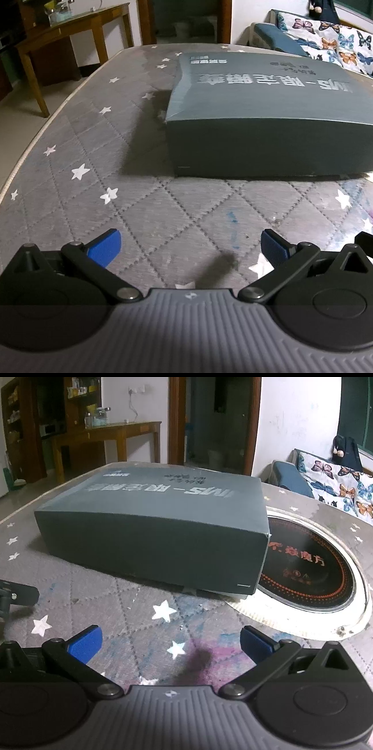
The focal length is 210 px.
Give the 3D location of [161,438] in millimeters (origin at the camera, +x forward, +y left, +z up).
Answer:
(1837, 219, 1239)

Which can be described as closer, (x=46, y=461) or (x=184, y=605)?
(x=184, y=605)

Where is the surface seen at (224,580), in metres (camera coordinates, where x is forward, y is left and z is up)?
(0.192, -0.035, -0.016)

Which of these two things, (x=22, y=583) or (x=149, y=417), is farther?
(x=149, y=417)

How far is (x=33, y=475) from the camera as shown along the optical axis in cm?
257.4

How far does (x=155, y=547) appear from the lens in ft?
0.630

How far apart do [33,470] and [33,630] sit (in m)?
3.651

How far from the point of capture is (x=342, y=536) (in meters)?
0.351

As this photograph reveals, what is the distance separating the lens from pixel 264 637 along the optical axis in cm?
9.7

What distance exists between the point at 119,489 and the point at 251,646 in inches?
8.91

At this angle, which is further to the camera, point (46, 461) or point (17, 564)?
point (46, 461)

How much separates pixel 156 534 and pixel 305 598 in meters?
0.183

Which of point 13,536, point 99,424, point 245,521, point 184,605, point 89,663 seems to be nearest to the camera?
point 89,663

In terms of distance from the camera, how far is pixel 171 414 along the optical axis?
1.659 m

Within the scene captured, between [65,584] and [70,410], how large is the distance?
285.0 centimetres

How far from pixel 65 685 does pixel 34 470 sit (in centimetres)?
379.3

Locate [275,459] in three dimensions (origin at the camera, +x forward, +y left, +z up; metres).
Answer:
(1.656, -0.813, 0.942)

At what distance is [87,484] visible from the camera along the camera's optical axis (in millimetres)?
272

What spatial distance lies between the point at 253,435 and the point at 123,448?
43.96 inches

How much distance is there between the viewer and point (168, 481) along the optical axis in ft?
0.867

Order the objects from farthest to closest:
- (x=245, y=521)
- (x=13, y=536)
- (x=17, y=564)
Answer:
(x=13, y=536) > (x=17, y=564) > (x=245, y=521)

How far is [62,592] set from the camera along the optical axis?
0.203 metres

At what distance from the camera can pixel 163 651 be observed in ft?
0.535
